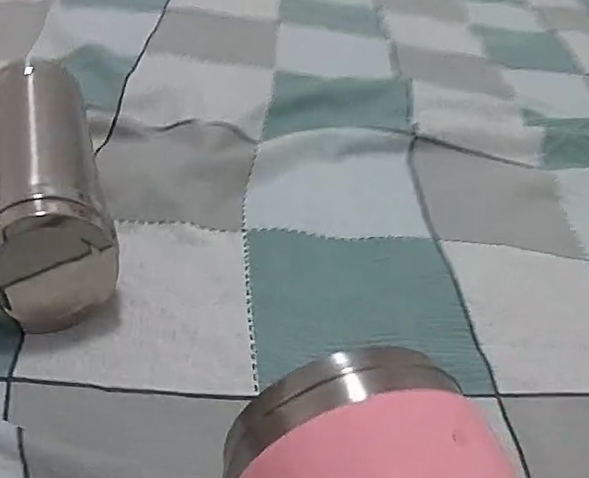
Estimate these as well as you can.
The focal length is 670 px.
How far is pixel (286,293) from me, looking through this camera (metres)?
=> Maybe 0.309 metres.
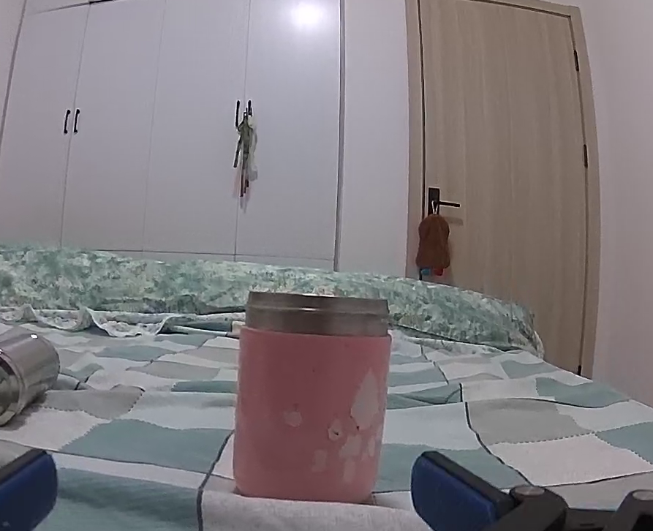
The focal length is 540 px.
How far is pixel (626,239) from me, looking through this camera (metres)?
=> Maybe 2.150 metres.
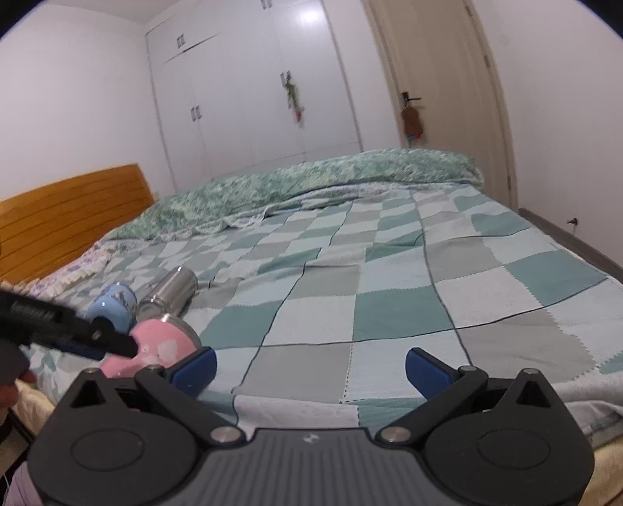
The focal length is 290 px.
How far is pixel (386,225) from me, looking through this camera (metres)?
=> Maybe 0.644 metres.
